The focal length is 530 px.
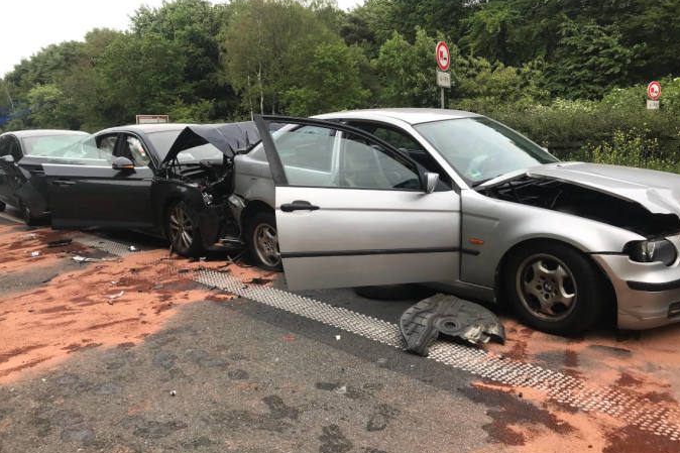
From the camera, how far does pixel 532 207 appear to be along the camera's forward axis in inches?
155

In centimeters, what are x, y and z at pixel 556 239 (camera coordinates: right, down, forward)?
(153, 9, 373)

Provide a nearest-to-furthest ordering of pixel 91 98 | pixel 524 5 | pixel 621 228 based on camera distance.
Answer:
pixel 621 228 < pixel 524 5 < pixel 91 98

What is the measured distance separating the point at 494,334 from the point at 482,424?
1094mm

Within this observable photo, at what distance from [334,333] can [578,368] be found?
1.78 m

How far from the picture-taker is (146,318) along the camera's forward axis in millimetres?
4718

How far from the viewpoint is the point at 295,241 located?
167 inches

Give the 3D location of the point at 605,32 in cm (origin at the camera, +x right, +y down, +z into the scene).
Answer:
(1473, -1073, 2933)

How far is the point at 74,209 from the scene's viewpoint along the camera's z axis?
295 inches

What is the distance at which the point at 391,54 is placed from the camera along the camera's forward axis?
3259cm

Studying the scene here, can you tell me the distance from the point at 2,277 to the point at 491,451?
613 cm

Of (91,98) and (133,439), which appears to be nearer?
(133,439)

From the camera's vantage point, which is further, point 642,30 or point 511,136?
point 642,30

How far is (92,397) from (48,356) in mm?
905

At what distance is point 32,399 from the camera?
335 centimetres

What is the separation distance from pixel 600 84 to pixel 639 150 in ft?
71.5

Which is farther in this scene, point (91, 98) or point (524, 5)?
point (91, 98)

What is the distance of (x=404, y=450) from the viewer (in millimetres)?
2676

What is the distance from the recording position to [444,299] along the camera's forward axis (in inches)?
172

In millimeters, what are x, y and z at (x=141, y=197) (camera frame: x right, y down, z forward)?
(-2605, -384, 6957)

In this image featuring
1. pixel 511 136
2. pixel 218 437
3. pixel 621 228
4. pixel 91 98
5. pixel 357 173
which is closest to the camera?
pixel 218 437

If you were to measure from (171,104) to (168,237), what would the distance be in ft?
158

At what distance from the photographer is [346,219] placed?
4.22 meters
